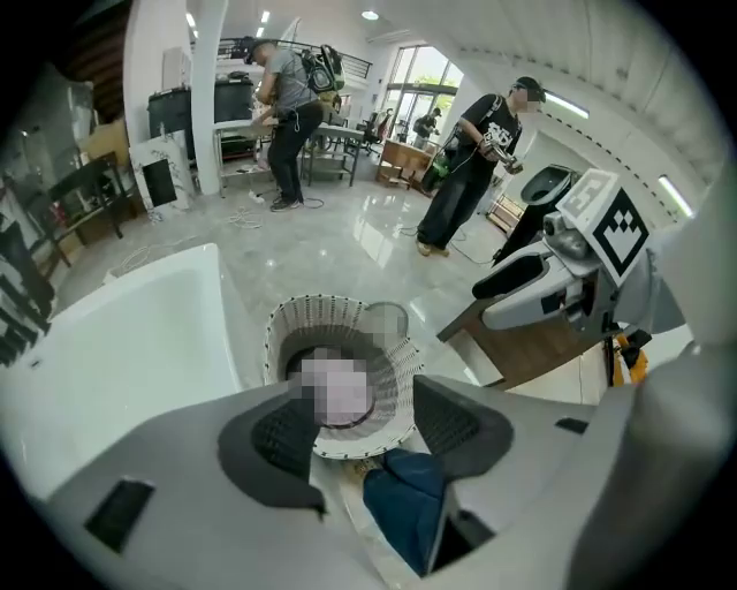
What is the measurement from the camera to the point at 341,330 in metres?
0.606

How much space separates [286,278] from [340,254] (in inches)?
17.33

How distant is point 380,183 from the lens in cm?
268.9

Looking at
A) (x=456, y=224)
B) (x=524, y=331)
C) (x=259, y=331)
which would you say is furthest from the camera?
(x=456, y=224)

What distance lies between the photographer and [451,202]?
120.4 cm

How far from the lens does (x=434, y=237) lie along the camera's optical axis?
147.9 centimetres

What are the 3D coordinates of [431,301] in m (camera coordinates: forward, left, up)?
(1.186, -0.444, -0.046)

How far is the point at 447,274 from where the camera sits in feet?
4.745

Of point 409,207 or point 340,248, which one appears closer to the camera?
point 340,248

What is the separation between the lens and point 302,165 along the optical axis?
75.91 inches

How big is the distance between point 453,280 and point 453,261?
0.331 metres

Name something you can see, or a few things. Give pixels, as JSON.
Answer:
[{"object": "basket", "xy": [397, 346]}]

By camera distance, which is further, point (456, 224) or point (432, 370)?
point (456, 224)

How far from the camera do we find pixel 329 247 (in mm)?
1280

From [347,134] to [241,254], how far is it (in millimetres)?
1929

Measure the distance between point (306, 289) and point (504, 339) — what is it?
1.060 m

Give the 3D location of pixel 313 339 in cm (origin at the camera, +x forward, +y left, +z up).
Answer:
(62.3, 20.5, -16.7)

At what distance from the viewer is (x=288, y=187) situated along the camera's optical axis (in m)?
1.373
